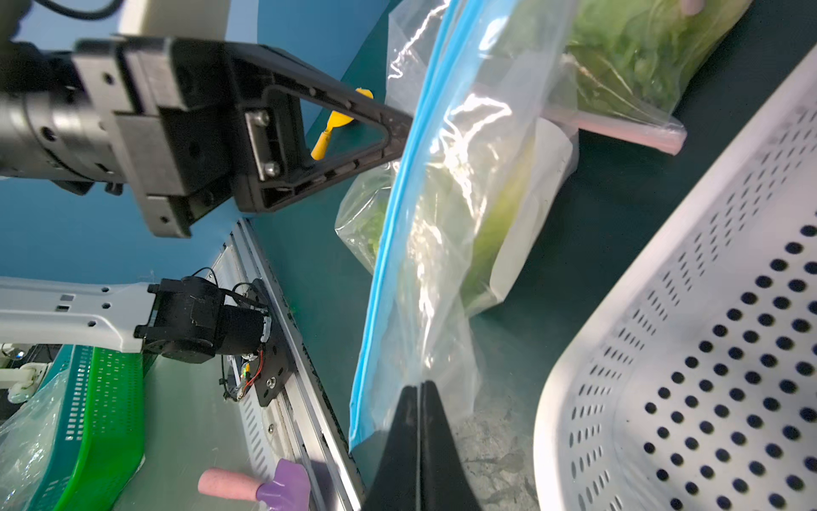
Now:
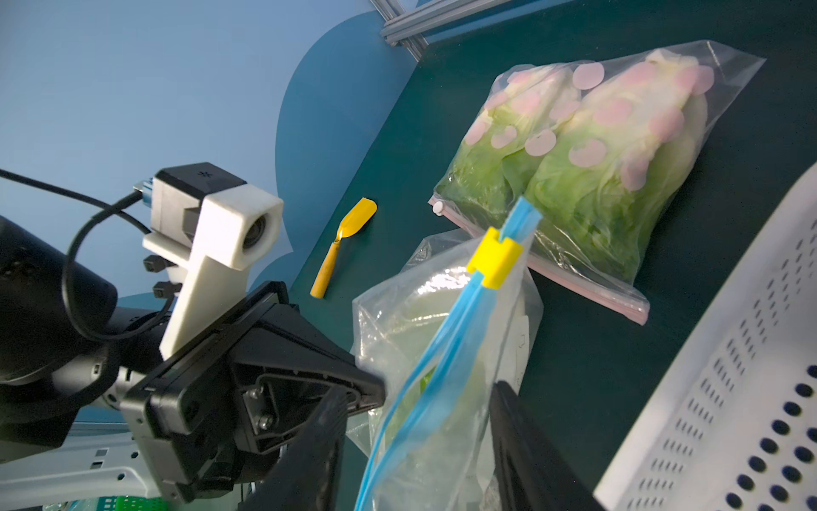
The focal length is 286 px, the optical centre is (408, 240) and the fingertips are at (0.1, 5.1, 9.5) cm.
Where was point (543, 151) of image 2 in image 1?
out of view
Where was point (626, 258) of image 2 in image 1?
[666, 93]
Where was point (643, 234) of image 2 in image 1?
[684, 77]
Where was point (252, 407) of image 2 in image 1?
[257, 141]
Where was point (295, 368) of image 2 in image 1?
[311, 85]
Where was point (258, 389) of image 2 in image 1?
[264, 115]
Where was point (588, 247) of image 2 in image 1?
[632, 75]
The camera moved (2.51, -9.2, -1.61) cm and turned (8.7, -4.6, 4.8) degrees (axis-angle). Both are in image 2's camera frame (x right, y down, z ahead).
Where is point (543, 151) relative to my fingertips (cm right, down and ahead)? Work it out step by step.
In image 1: out of view, so can't triangulate
Depth ≈ 24.7 cm
Right of the camera ≈ 11.6 cm
Down from the camera ≈ -7.1 cm
Offset = (right, down, depth) - fingertips = (11.6, -7.1, 24.7) - (0.1, 5.1, 9.5) = (11.5, -12.2, 15.2) cm
Between the fingers? no
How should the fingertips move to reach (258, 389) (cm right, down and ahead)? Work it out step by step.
In image 1: (264, 115)
Lens distortion: small, but non-square pixels can throw off triangulation
Depth ≈ 14.5 cm
Right of the camera ≈ -7.6 cm
Down from the camera ≈ 7.1 cm
Offset = (right, down, depth) - fingertips = (-7.6, 7.1, 14.5) - (0.1, 5.1, 9.5) = (-7.7, 2.0, 5.0) cm
Between the fingers? no
